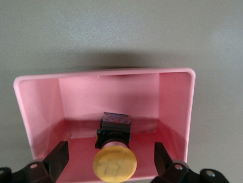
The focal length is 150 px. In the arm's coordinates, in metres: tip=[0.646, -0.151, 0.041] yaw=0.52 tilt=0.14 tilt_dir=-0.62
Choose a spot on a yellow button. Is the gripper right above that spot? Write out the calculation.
Yellow button: pixel (114, 164)
Where the gripper would land: (112, 145)
Error right in the image: about 0.002 m
Error up in the image: about 0.008 m, after correcting for the viewing angle (in raw pixels, the point is below the landing spot)
Image right, in the arm's axes = (cos(yaw), sin(yaw)) = (cos(0.52), sin(0.52)) = (0.868, 0.497)
Image up, in the arm's axes = (-sin(yaw), cos(yaw)) = (-0.497, 0.868)
Move = error right * image right + error up * image up = 0.002 * (0.868, 0.497) + 0.008 * (-0.497, 0.868) = (-0.002, 0.008) m
Target = tip + move = (0.646, -0.151) + (-0.002, 0.008) = (0.644, -0.143) m
Length of the move = sqrt((-0.002)^2 + 0.008^2) = 0.008 m
Lined up (within 0.02 m)? 0.008 < 0.02, so yes
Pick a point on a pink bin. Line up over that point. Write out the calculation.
Pink bin: pixel (174, 110)
Where the gripper would land: (112, 145)
Error right in the image: about 0.068 m
Error up in the image: about 0.040 m
Image right, in the arm's axes = (cos(yaw), sin(yaw)) = (cos(0.52), sin(0.52)) = (0.868, 0.497)
Image up, in the arm's axes = (-sin(yaw), cos(yaw)) = (-0.497, 0.868)
Move = error right * image right + error up * image up = 0.068 * (0.868, 0.497) + 0.040 * (-0.497, 0.868) = (0.039, 0.069) m
Target = tip + move = (0.646, -0.151) + (0.039, 0.069) = (0.685, -0.082) m
Length of the move = sqrt(0.039^2 + 0.069^2) = 0.079 m
Lined up already (within 0.02 m)? 0.079 >= 0.02, so no
